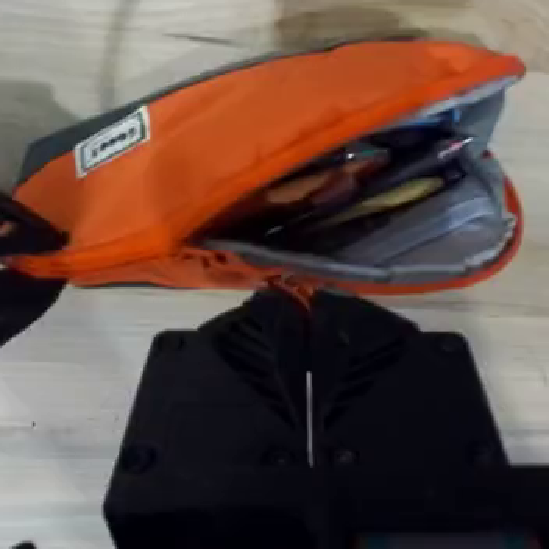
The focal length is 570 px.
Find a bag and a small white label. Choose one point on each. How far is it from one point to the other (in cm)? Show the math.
Bag: pixel (141, 177), depth ≈ 22.9 cm
Small white label: pixel (117, 138), depth ≈ 23.9 cm
Difference in the image plane ≈ 2.2 cm
Depth difference = 23.9 - 22.9 = 1.0 cm
Total distance = √(difference in the image plane² + depth difference²) = √(2.2² + 1.0²) = 2.4 cm
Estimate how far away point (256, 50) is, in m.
0.274
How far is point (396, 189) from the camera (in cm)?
25.6
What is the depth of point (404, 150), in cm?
25.2
